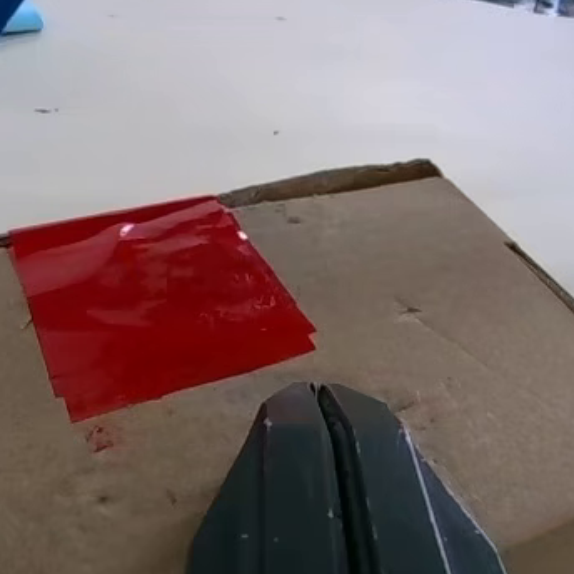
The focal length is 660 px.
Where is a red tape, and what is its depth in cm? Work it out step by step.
Position in the image: (157, 301)
Edges: (36, 329), (265, 262)
Span in the image = √((265 - 36)² + (329 - 262)²) = 239 px
Actual span ≈ 4.6 cm
Depth = focal length × actual span / span in the image = 660 × 4.6 / 239 = 12.7 cm
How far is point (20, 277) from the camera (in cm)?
12.5
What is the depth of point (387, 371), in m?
0.12
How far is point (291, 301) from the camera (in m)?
0.13
